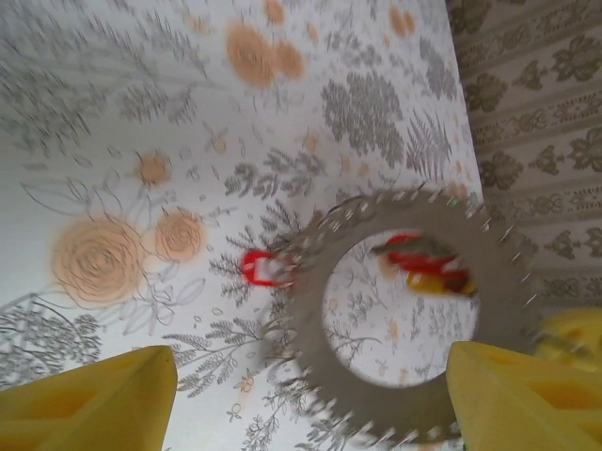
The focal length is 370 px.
[request] Which is the closer of the two, pixel (334, 296) or pixel (57, 298)?
a: pixel (57, 298) b: pixel (334, 296)
[reply] a
[request] Give me the range from the camera to pixel (212, 305).
a: 21.0 cm b: 38.8 cm
[reply] a
[request] depth check: pixel (250, 293) vs pixel (505, 158), which is farther
a: pixel (505, 158) b: pixel (250, 293)
[reply] a
[request] Estimate the camera's range to pixel (289, 83).
a: 28.8 cm b: 17.0 cm c: 5.9 cm d: 10.0 cm
[reply] a
[request] Estimate depth: pixel (45, 317).
a: 15.2 cm b: 21.6 cm c: 43.6 cm d: 30.7 cm
[reply] a
[request] Can you measure pixel (212, 305) to pixel (334, 296)?
a: 11.3 cm b: 20.7 cm
[reply] a
